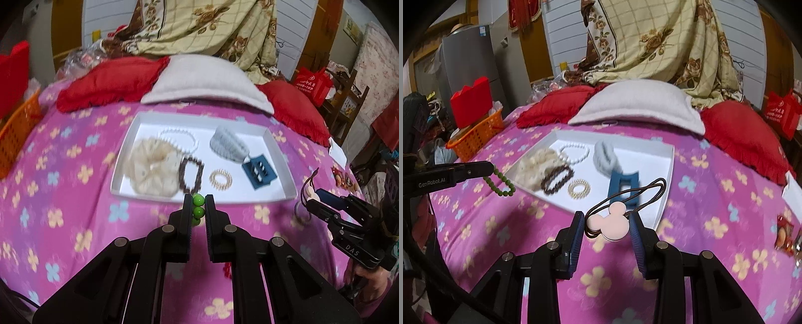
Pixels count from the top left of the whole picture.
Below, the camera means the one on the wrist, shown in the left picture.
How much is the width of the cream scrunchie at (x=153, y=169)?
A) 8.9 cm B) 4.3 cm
A)
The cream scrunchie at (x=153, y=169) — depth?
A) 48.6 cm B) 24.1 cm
B)
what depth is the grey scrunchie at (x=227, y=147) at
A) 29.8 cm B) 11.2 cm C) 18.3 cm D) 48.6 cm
A)
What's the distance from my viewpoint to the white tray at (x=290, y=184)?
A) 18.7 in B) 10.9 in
B)
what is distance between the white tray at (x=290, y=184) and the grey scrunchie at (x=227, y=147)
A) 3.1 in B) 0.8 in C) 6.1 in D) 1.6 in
C)
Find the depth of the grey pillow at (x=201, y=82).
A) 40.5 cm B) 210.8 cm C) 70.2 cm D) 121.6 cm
A)
